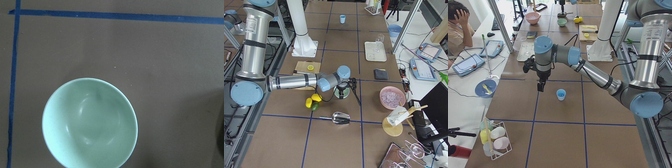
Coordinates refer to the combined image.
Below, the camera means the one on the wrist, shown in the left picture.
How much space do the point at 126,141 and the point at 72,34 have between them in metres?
0.19

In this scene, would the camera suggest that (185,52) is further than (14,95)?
No

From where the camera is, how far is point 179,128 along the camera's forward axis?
0.26 m

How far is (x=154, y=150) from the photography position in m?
0.26

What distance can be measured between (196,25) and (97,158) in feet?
0.82

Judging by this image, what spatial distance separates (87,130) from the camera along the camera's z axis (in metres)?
0.27

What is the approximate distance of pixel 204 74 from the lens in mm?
246

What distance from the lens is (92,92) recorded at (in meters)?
0.26

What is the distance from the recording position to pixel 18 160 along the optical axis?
297 mm

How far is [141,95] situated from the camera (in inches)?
10.30

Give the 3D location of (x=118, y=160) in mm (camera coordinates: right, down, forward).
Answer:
(9, 108, 227)

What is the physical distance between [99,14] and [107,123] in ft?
0.59

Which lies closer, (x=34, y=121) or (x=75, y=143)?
(x=75, y=143)

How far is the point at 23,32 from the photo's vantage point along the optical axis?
0.938 feet

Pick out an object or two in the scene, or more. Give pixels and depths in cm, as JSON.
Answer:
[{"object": "empty green bowl", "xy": [89, 123], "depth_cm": 26.7}]

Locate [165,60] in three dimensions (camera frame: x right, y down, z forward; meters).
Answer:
(0.082, -0.036, 0.253)

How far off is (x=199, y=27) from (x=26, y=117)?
1.065ft

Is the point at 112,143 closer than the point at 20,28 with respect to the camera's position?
Yes
